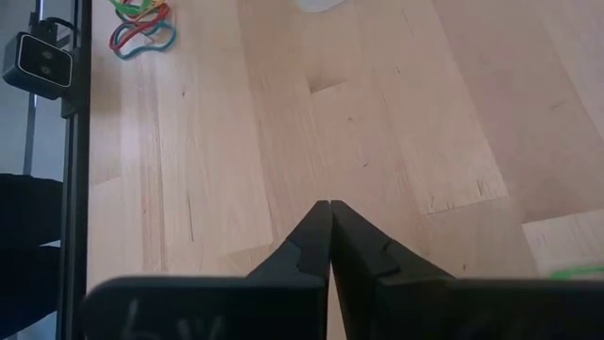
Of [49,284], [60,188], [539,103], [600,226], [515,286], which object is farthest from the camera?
[60,188]

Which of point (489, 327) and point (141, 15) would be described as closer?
point (489, 327)

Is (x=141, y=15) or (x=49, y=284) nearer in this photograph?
(x=49, y=284)

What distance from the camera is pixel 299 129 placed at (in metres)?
0.215

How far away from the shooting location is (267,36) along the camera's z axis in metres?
0.244

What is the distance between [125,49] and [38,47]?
76mm

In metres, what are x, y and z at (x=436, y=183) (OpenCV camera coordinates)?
(0.078, 0.008, 0.174)

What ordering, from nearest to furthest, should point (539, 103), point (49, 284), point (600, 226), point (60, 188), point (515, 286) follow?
point (515, 286)
point (600, 226)
point (539, 103)
point (49, 284)
point (60, 188)

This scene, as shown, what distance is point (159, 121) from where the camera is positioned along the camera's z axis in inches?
10.60

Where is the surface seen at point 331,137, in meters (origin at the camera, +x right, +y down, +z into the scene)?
(0.021, -0.021, 0.205)

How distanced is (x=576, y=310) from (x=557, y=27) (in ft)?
0.645

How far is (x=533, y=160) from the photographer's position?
159 millimetres

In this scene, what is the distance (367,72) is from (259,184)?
0.107m

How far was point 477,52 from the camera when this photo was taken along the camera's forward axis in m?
0.181

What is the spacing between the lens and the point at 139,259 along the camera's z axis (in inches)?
9.63

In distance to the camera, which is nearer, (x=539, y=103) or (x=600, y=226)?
(x=600, y=226)

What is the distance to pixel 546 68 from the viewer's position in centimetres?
16.6

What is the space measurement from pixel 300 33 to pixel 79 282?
28.1 centimetres

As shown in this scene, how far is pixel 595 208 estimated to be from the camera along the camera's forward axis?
146 mm

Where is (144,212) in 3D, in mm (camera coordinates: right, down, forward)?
(-128, 36, 253)

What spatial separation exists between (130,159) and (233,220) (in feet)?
0.412

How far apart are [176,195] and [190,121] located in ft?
0.203

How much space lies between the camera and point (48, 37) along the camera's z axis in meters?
0.313
